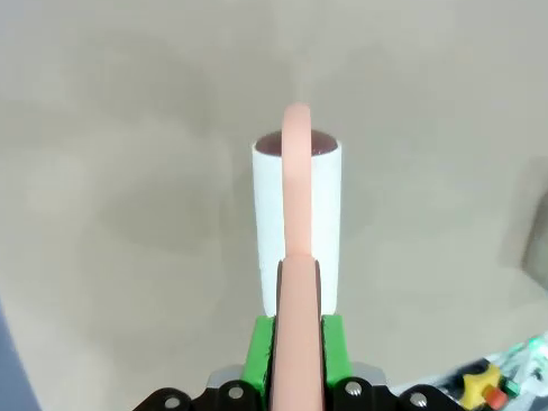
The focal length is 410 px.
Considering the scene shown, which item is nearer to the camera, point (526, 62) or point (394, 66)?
point (394, 66)

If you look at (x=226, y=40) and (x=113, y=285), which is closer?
(x=226, y=40)

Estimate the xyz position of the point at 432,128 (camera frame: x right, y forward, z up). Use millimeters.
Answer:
(127, 308, 63)

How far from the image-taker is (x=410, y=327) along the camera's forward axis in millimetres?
385

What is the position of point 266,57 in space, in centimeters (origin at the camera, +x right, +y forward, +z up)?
(-0.5, 24.9, 9.4)

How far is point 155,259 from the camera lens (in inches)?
10.81

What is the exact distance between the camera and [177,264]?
0.923ft

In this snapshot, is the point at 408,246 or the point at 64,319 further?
the point at 408,246

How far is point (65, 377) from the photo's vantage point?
282 millimetres

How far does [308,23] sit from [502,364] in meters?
0.852

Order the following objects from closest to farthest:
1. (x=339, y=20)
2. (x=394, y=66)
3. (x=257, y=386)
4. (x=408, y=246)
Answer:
(x=257, y=386)
(x=339, y=20)
(x=394, y=66)
(x=408, y=246)

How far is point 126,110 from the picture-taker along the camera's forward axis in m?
0.234

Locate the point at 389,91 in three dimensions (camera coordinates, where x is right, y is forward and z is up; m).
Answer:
(0.084, 0.285, 0.085)

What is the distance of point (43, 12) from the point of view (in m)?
0.195

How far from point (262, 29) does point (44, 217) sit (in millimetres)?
184

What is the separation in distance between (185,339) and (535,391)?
3.067 ft

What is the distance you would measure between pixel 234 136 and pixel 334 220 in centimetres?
10.1

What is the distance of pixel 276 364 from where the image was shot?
0.116 meters

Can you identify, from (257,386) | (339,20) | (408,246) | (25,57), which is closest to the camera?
(257,386)

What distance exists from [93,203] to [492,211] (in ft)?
1.165

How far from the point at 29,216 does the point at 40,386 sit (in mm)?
152

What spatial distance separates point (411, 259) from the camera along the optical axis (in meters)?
0.351

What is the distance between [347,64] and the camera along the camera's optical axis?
26.7 centimetres
